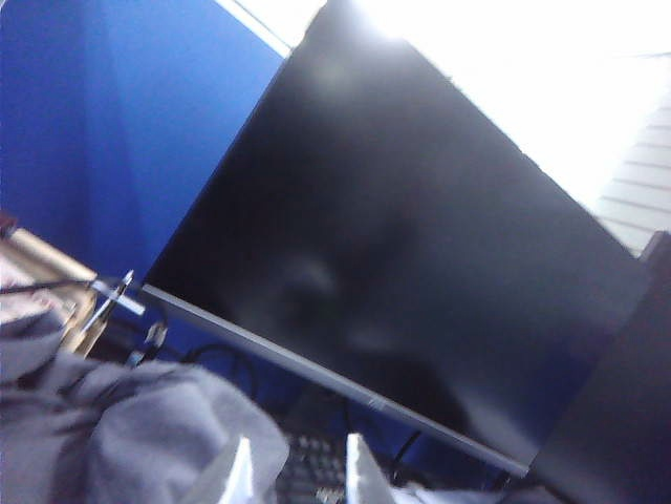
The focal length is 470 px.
> Which sits further from the lens, pixel x=644, y=117 or pixel x=607, y=338?
(a) pixel x=644, y=117 (b) pixel x=607, y=338
a
> Range to pixel x=338, y=202?
(a) 502 mm (b) 354 mm
a
> Estimate depth: pixel x=188, y=259.
(a) 272 mm (b) 786 mm (c) 462 mm (d) 160 mm
c
> Estimate depth: pixel x=235, y=411.
(a) 359 mm (b) 1170 mm (c) 2113 mm (d) 648 mm
a
